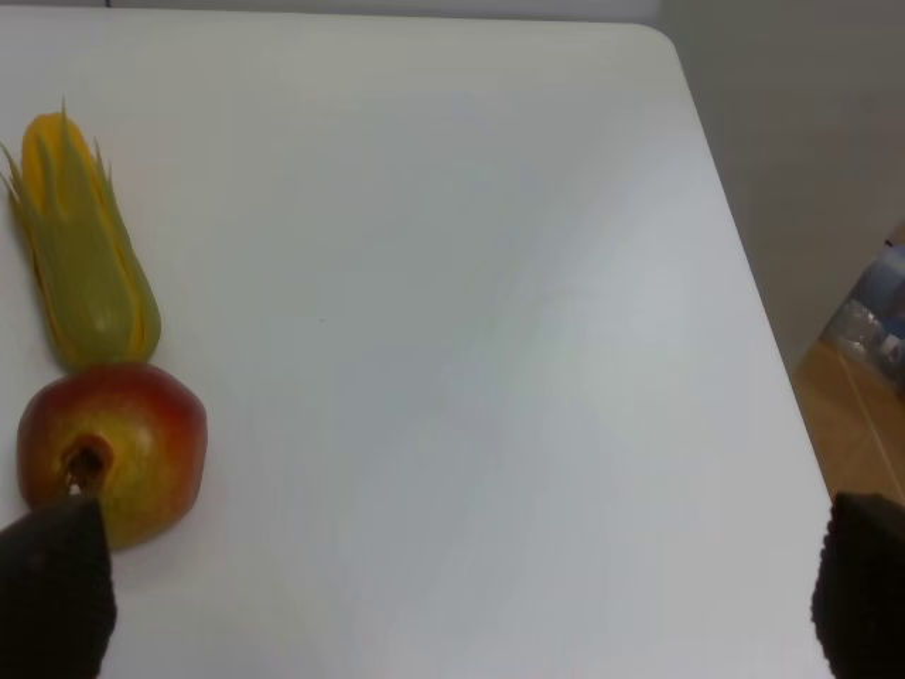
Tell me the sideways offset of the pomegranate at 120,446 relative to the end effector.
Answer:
Just about 13.1cm left.
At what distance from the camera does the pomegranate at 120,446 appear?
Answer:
I'd estimate 33.3cm.
